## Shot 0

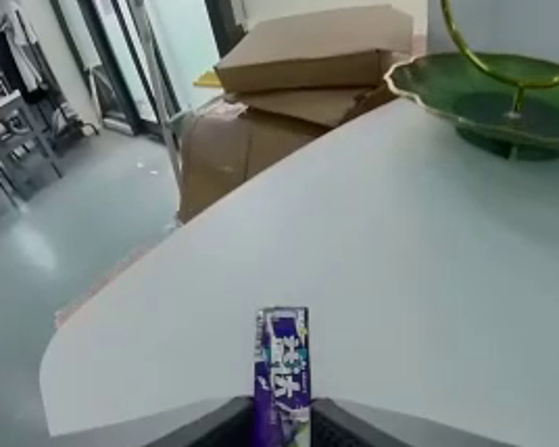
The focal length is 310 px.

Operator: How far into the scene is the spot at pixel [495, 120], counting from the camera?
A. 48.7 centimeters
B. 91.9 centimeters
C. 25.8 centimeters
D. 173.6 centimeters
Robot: C. 25.8 centimeters
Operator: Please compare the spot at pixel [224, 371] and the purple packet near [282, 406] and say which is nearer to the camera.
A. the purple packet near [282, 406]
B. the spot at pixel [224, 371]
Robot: A. the purple packet near [282, 406]
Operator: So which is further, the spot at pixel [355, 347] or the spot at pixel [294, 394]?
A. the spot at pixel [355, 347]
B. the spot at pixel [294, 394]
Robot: A. the spot at pixel [355, 347]
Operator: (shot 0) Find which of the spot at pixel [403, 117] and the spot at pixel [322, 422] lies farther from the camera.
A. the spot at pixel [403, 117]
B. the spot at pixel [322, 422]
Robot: A. the spot at pixel [403, 117]
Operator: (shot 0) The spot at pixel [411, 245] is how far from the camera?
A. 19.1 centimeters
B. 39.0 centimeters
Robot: A. 19.1 centimeters
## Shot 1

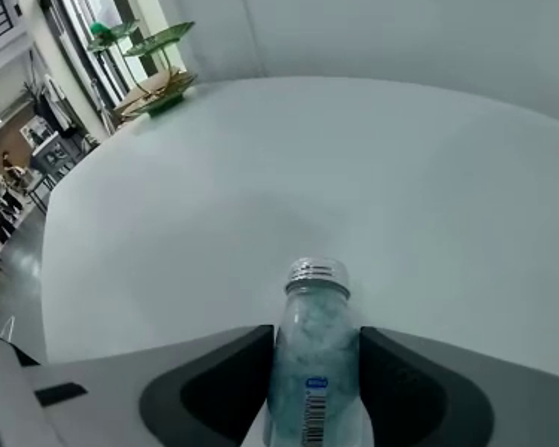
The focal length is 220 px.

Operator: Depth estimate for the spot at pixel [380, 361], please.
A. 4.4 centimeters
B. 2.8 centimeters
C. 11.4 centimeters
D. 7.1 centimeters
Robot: D. 7.1 centimeters
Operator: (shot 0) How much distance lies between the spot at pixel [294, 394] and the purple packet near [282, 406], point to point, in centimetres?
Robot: 0.6 centimeters.
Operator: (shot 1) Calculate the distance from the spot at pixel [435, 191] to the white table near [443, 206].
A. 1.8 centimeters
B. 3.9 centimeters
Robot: A. 1.8 centimeters
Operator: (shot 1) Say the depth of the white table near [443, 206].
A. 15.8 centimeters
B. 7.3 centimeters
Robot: A. 15.8 centimeters
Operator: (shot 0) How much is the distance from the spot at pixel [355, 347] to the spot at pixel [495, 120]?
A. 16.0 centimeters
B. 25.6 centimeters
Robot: B. 25.6 centimeters
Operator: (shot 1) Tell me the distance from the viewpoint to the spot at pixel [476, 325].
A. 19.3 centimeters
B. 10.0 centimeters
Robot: B. 10.0 centimeters
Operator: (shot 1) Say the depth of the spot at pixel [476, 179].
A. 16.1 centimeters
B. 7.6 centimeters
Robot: A. 16.1 centimeters
